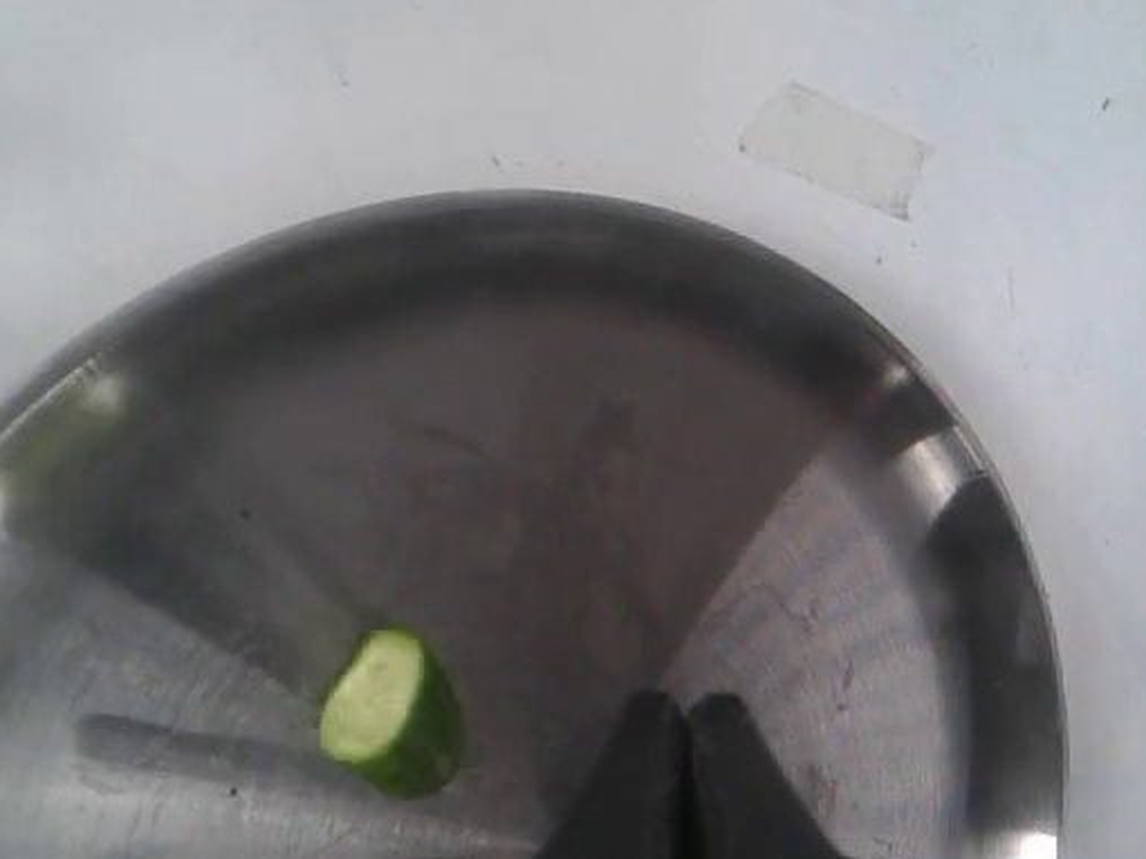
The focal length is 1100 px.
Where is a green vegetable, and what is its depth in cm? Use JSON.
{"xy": [393, 712], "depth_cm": 19.6}
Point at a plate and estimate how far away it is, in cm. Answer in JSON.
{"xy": [633, 420], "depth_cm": 22.8}
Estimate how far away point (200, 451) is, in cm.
18.9
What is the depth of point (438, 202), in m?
0.207
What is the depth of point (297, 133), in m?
0.197
